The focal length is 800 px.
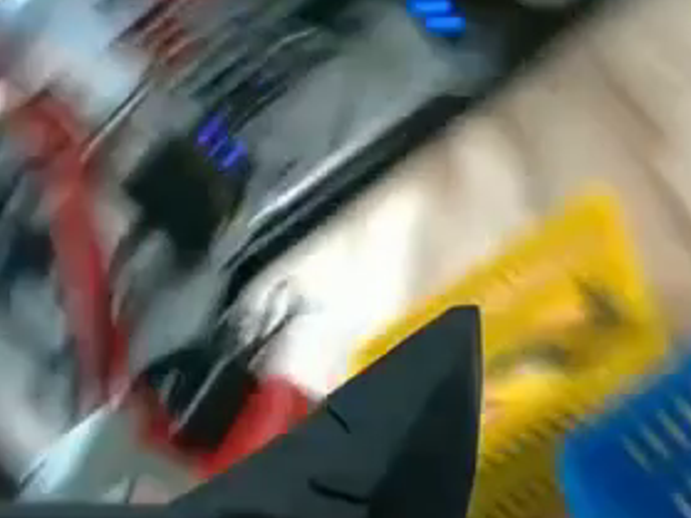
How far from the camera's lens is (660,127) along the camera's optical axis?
456 mm

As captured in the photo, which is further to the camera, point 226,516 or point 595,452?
point 595,452

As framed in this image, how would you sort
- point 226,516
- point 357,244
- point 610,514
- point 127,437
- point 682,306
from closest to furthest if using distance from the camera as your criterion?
point 226,516, point 610,514, point 127,437, point 682,306, point 357,244

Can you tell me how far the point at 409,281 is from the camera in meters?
0.569

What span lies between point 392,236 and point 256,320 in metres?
0.142

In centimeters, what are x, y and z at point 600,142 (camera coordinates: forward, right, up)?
(50.1, 16.5, 7.6)

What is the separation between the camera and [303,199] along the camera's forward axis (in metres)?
0.855

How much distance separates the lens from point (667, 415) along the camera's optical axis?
0.243 metres

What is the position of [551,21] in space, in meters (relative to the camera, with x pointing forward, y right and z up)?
(0.712, 0.188, 0.221)

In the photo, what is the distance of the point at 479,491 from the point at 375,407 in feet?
0.827

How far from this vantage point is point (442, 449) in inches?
3.14

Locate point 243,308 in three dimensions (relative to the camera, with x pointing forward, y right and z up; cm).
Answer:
(78.5, -8.8, -4.4)

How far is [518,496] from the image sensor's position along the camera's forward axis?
314 mm

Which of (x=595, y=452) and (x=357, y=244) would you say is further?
(x=357, y=244)

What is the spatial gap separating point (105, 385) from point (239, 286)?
1.023ft

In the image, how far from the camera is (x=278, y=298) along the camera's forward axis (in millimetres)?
735

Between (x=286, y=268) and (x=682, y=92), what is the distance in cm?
42.9

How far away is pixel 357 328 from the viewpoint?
57.9 cm

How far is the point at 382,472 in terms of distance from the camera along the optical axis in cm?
6.5

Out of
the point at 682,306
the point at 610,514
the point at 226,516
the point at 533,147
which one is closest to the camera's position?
the point at 226,516

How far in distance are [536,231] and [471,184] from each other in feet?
0.825

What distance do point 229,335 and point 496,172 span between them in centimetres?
27.5
